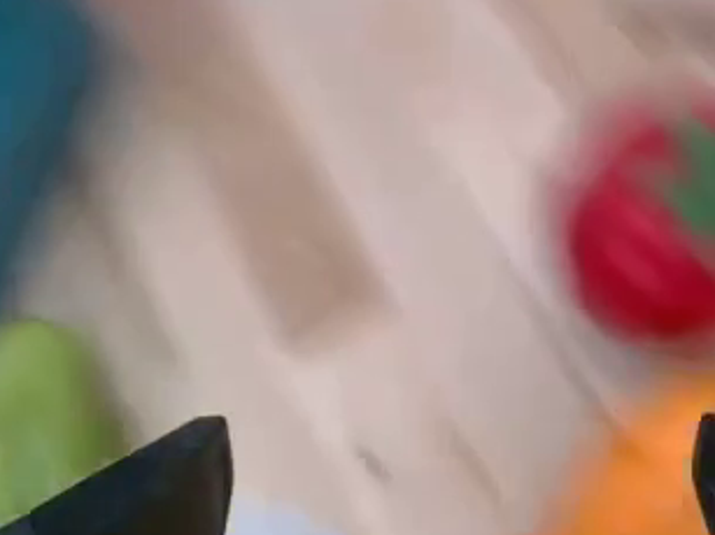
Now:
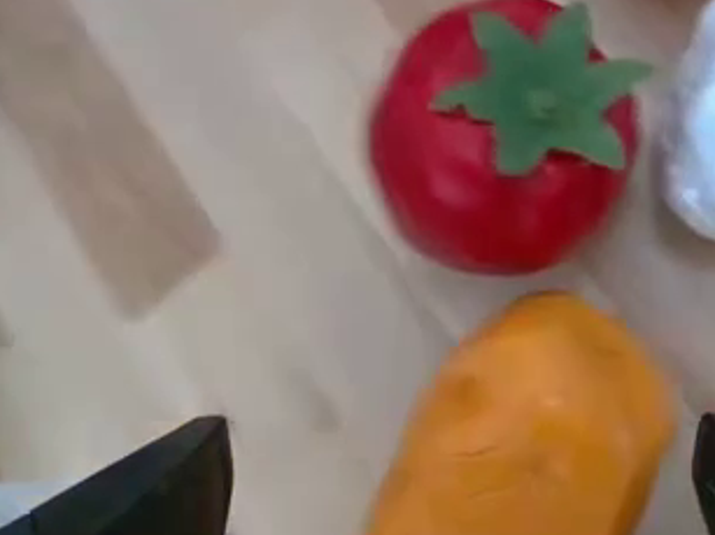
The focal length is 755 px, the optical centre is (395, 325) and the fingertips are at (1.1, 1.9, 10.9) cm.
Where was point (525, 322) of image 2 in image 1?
[682, 393]
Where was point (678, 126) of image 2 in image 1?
out of view
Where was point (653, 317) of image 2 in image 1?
out of view
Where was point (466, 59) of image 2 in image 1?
[666, 151]
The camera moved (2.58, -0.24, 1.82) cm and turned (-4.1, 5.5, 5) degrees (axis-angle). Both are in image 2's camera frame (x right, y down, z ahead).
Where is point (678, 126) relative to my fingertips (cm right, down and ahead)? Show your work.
Same point in image 1: out of view, so can't triangulate
Depth by eye ≈ 18.3 cm
Right of the camera = (x - centre x) × depth / focal length = (678 - 395) × 18.3 / 755 = 6.9 cm
Down from the camera = (y - centre y) × depth / focal length = (126 - 325) × 18.3 / 755 = -4.8 cm
From the fingertips = (right, down, depth) - fingertips = (6.9, -4.8, 18.3) - (1.1, 1.9, 10.9) = (5.8, -6.7, 7.4) cm
Would the fingertips close on that exact spot? no
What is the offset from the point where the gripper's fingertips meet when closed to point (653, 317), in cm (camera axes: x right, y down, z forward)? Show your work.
Same point in image 1: out of view, so can't triangulate
Depth by eye ≈ 21.3 cm
Right of the camera = (x - centre x) × depth / focal length = (653 - 395) × 21.3 / 755 = 7.3 cm
Down from the camera = (y - centre y) × depth / focal length = (317 - 325) × 21.3 / 755 = -0.2 cm
From the fingertips = (right, down, depth) - fingertips = (7.3, -0.2, 21.3) - (1.1, 1.9, 10.9) = (6.2, -2.1, 10.4) cm
Would the fingertips close on that exact spot? no
